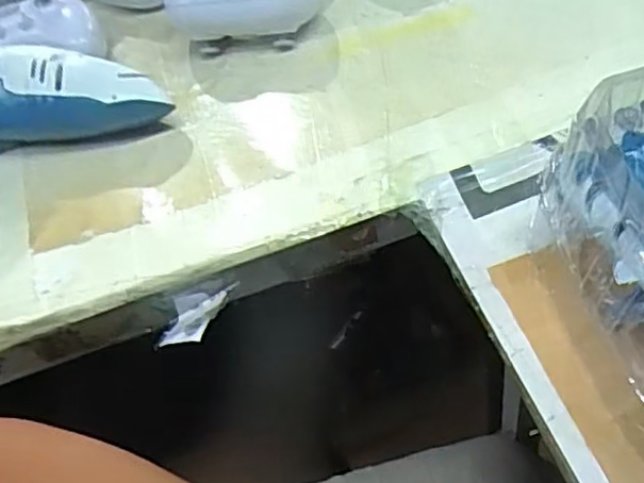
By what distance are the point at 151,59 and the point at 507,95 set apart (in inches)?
12.00

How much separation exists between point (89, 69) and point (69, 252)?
5.32 inches

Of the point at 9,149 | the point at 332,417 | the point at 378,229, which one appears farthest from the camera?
the point at 332,417

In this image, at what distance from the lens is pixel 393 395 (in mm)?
962

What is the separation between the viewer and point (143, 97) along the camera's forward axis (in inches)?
19.93

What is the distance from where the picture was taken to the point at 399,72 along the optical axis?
0.53 meters

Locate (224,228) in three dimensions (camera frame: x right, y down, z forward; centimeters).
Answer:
(-5.8, -0.6, 46.2)

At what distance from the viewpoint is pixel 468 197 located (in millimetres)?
440

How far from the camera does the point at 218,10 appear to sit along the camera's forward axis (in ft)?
1.86

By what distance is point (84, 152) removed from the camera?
0.54 meters

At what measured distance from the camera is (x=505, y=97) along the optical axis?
0.48m

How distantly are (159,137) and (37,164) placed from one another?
0.290 ft

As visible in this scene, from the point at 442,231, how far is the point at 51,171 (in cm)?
28.9

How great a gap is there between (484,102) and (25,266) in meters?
0.32

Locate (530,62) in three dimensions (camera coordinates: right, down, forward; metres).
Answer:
(0.163, -0.136, 0.516)

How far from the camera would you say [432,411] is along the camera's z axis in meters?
0.94

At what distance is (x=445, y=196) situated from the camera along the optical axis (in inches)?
17.34

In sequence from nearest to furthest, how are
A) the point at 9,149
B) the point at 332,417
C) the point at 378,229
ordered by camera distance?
the point at 378,229, the point at 9,149, the point at 332,417

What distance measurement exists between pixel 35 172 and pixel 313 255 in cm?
21.4

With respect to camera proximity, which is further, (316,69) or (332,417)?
(332,417)

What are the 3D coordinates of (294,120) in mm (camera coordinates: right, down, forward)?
(-14, -85, 521)

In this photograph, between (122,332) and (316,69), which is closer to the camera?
(122,332)
